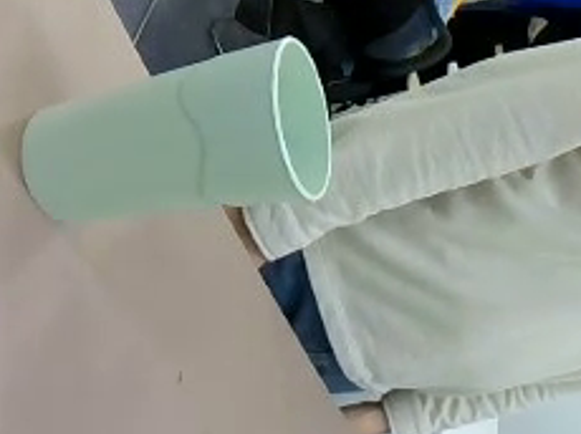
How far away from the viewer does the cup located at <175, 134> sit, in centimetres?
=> 44.3
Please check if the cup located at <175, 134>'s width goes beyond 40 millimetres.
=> Yep.
